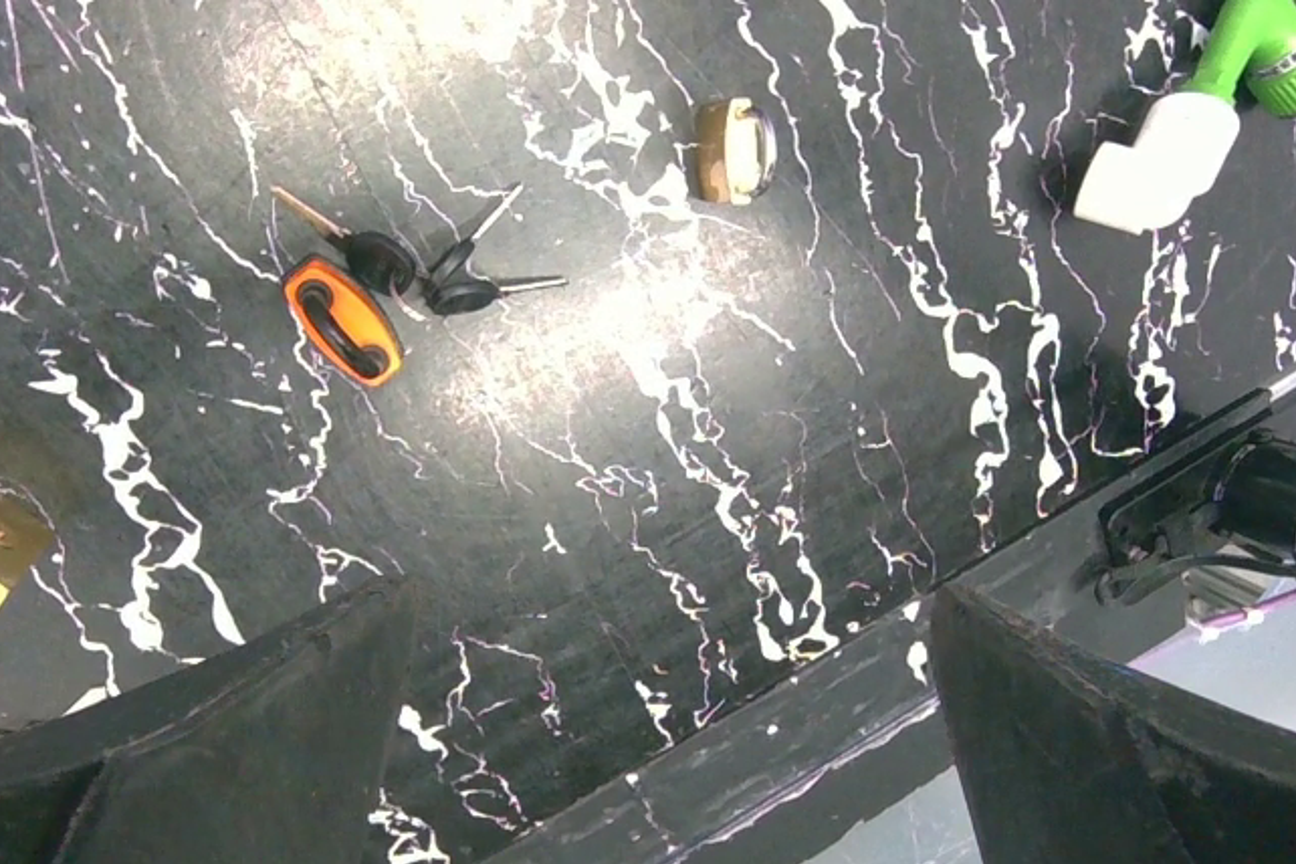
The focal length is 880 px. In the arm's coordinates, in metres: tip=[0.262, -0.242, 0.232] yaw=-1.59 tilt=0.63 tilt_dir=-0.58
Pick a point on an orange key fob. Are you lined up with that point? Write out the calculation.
Orange key fob: pixel (342, 326)
Going straight down, the gripper lands at: (472, 356)
Offset right in the picture ≈ -0.046 m
Offset up in the picture ≈ 0.021 m
Picture right, in the arm's axes = (cos(yaw), sin(yaw)) = (cos(-1.59), sin(-1.59)) = (-0.019, -1.000)
Picture up, in the arm's axes = (-sin(yaw), cos(yaw)) = (1.000, -0.019)
Move = offset right × picture right + offset up × picture up = -0.046 × (-0.019, -1.000) + 0.021 × (1.000, -0.019) = (0.022, 0.046) m
Goal = tip + move = (0.262, -0.242) + (0.022, 0.046) = (0.284, -0.196) m
Length of the move = √(0.022² + 0.046²) = 0.051 m
Lined up (within 0.02 m)? 0.051 ≥ 0.02, so no
